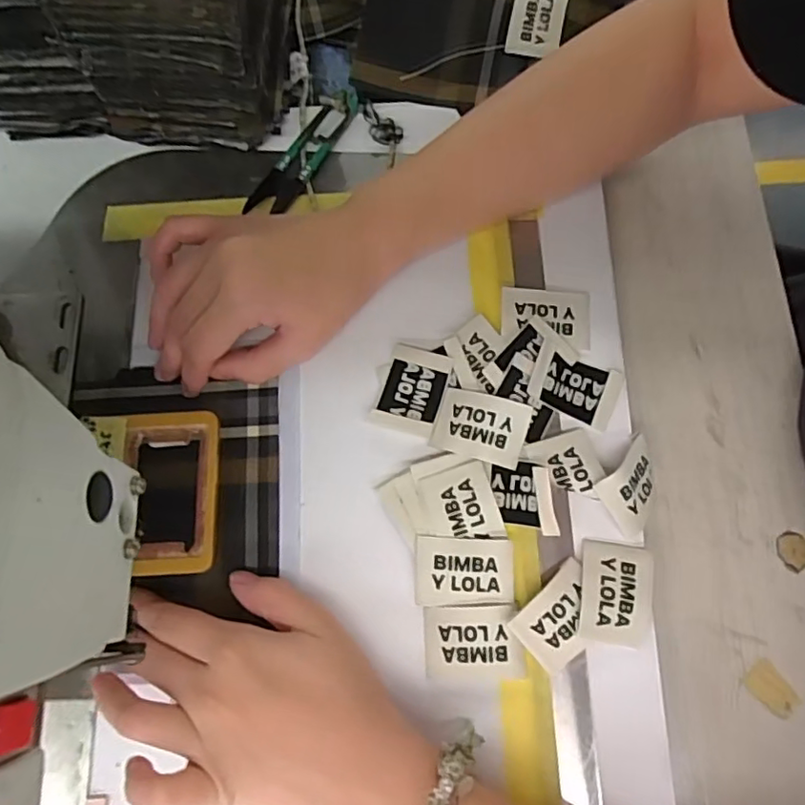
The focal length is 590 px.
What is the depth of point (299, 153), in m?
0.354
